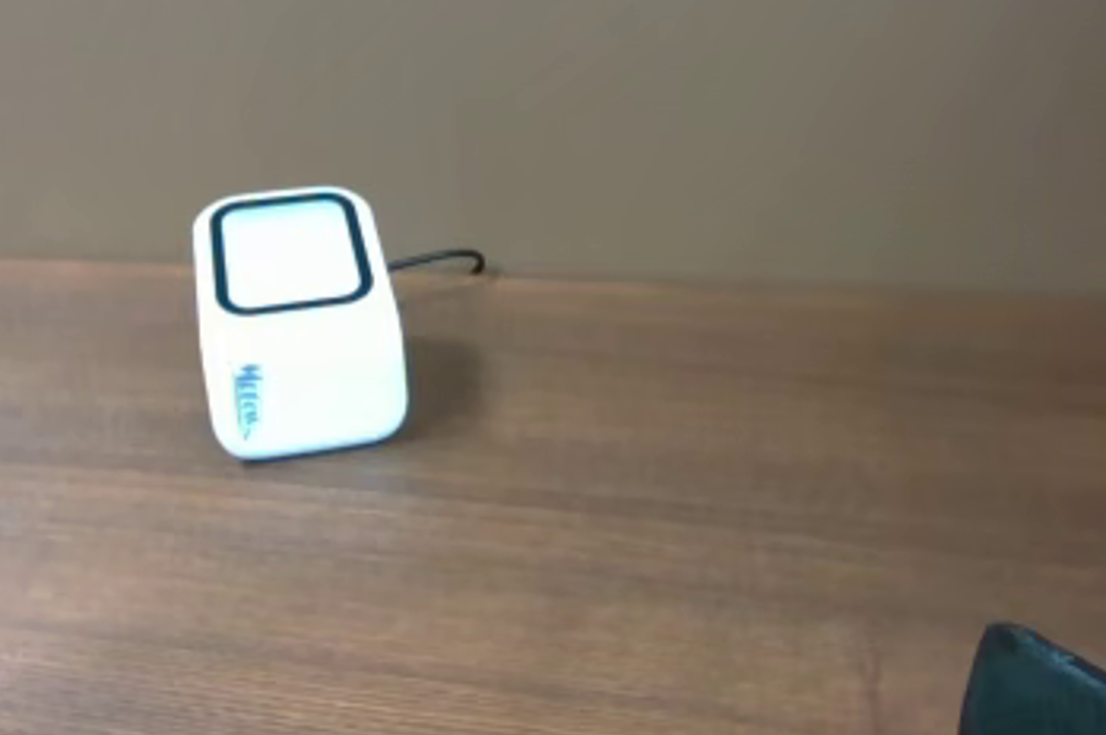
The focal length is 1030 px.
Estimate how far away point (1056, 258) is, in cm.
59.4
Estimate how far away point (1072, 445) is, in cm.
46.6
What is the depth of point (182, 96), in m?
0.642
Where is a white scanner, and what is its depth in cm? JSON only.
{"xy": [299, 315], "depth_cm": 47.0}
